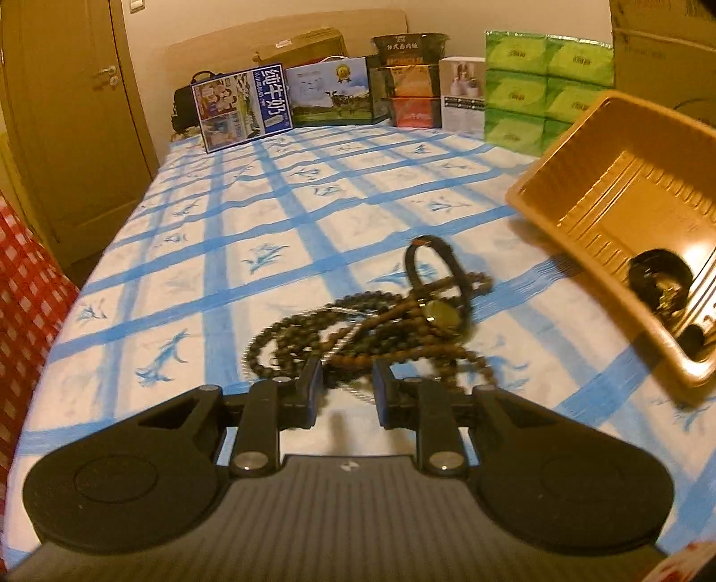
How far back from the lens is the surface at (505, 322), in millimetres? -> 226 millimetres
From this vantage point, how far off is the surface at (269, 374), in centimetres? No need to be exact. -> 21 centimetres
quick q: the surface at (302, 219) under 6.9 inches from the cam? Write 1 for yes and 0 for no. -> 0
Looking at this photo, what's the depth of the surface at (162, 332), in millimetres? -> 263 millimetres
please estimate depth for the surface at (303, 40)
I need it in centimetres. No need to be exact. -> 129 centimetres
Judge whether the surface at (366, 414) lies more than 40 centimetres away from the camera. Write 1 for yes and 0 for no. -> 0
